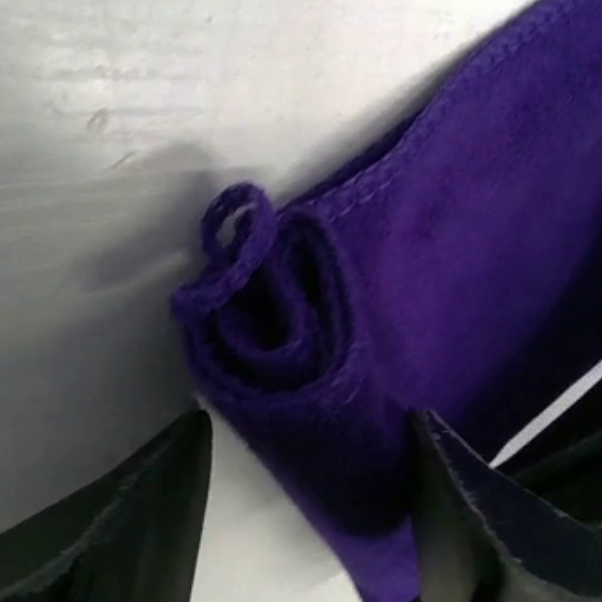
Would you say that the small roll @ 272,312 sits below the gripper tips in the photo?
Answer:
No.
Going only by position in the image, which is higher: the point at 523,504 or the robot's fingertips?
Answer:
The robot's fingertips.
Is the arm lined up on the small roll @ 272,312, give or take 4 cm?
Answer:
Yes.
